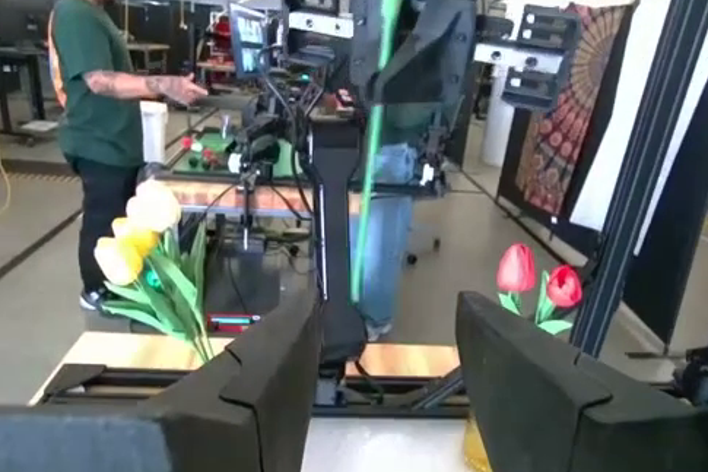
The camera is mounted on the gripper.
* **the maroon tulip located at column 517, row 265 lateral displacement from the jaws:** Right: 6.4 inches.
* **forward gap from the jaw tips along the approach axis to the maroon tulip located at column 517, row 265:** 14.1 inches.
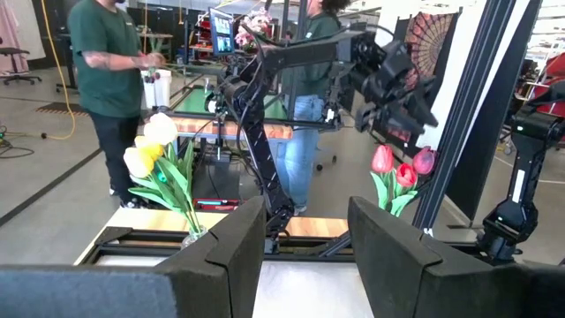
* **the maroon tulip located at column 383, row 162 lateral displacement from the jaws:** Right: 6.3 inches.
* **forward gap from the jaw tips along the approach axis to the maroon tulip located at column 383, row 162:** 14.5 inches.
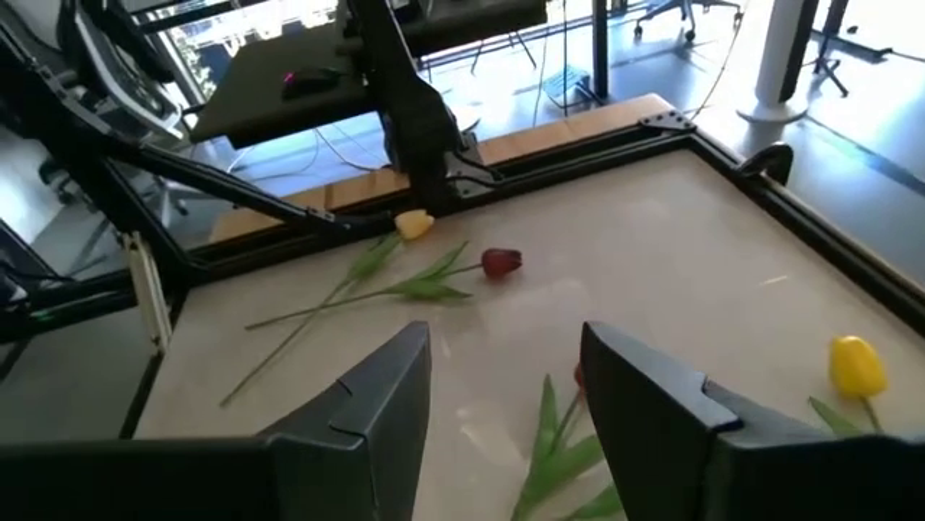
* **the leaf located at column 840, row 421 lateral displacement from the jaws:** Right: 10.5 inches.
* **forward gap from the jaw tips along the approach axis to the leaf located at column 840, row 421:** 7.4 inches.
